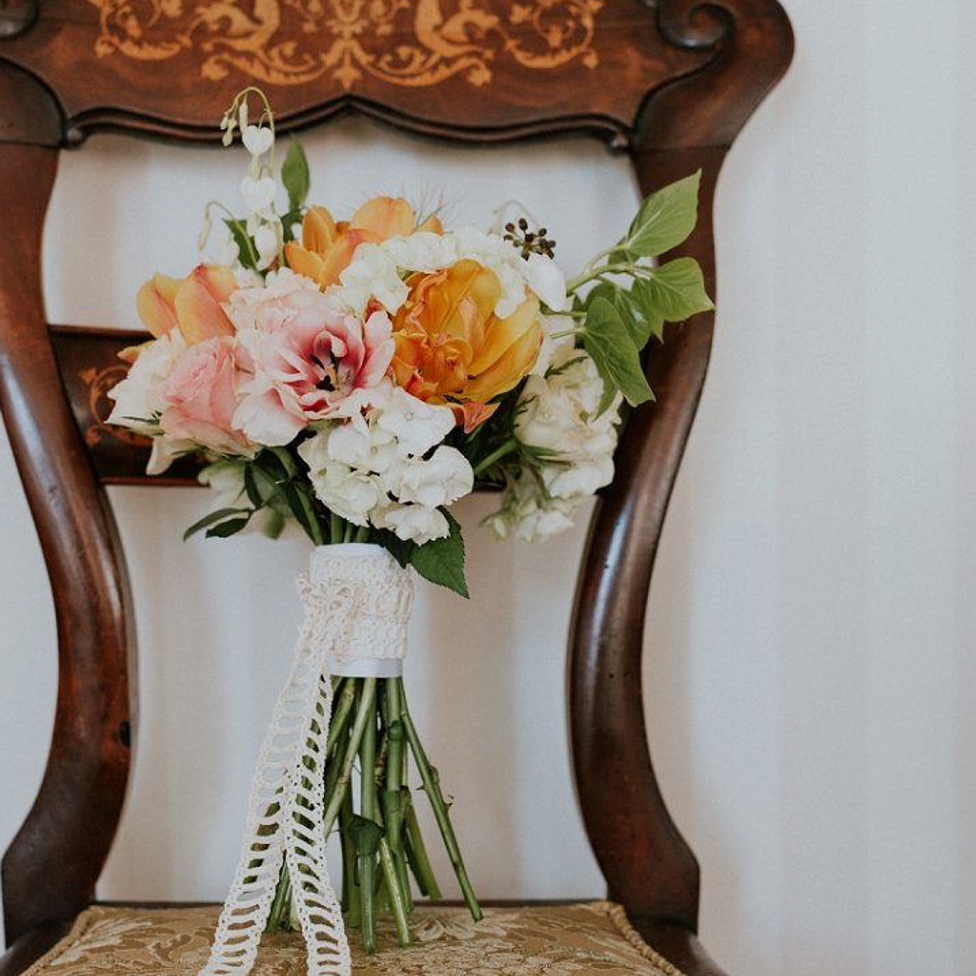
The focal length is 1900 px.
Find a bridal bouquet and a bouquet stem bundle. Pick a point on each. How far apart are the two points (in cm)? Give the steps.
Bridal bouquet: pixel (376, 486), depth ≈ 82.4 cm
Bouquet stem bundle: pixel (377, 811), depth ≈ 87.4 cm
Offset across the image ≈ 15.3 cm
Depth offset = 87.4 - 82.4 = 5.0 cm
Total distance = √(offset across the image² + depth offset²) = √(15.3² + 5.0²) = 16.1 cm
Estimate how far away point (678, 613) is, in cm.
108.1
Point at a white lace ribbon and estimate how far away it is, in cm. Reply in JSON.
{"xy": [298, 776], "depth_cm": 84.7}
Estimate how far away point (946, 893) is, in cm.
108.9
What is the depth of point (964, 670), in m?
1.09
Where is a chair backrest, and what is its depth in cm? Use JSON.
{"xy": [319, 67], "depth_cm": 99.1}
